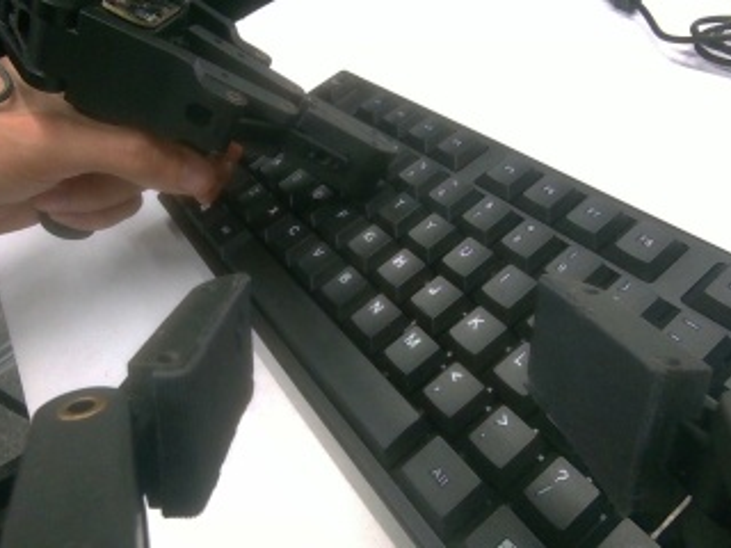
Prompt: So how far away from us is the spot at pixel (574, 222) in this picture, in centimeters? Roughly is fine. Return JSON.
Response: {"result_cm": 17}

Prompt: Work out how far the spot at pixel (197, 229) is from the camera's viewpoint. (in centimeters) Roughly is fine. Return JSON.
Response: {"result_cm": 23}

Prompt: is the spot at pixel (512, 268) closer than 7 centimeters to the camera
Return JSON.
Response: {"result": false}

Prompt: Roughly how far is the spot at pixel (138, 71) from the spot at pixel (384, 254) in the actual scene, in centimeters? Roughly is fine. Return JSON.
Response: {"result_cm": 10}

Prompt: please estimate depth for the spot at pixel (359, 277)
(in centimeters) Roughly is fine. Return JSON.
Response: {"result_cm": 18}

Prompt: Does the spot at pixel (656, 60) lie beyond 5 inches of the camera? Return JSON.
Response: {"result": true}

